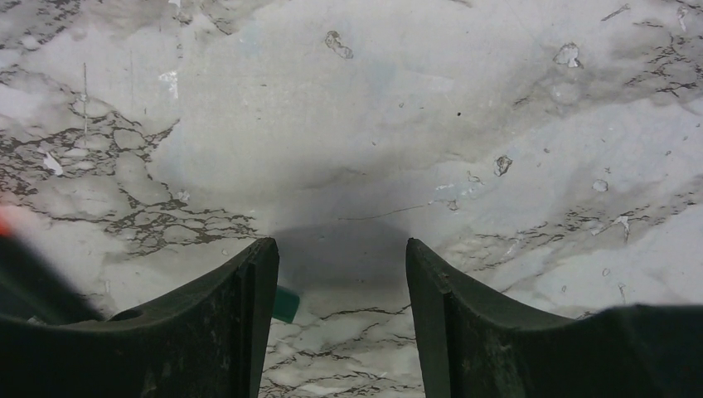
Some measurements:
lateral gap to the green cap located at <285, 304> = 25 mm left
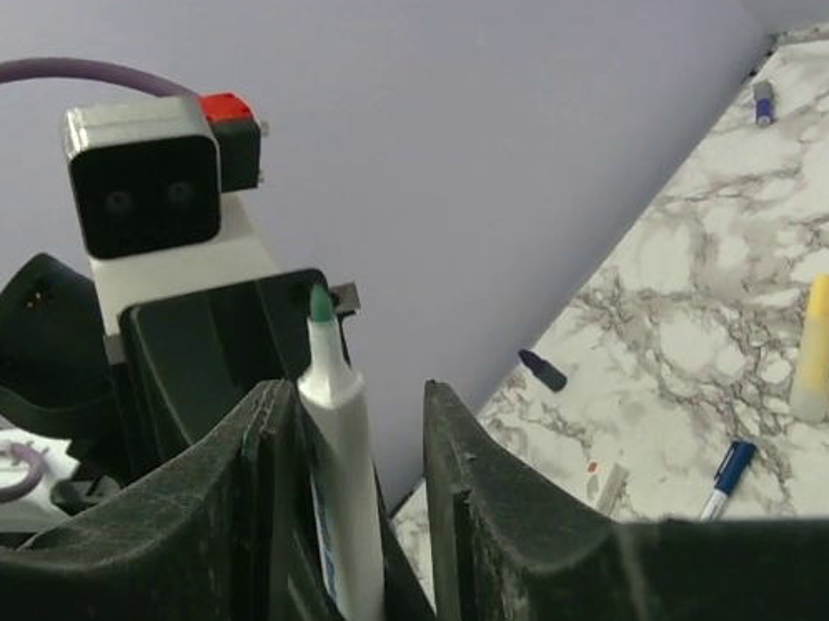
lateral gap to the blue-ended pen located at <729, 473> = 248 mm right
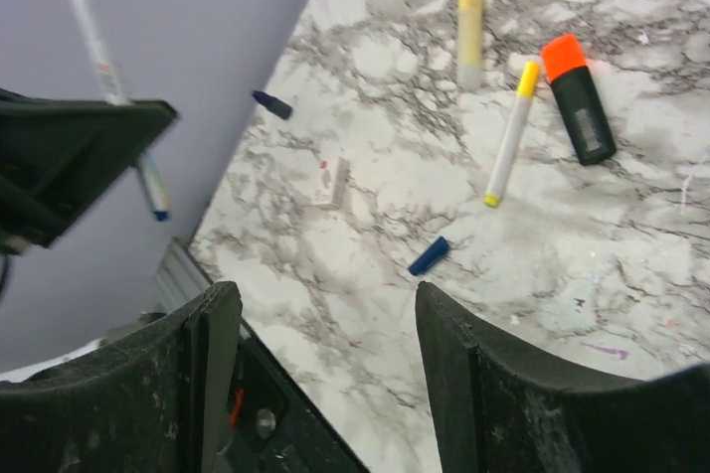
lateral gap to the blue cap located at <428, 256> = 80 mm right
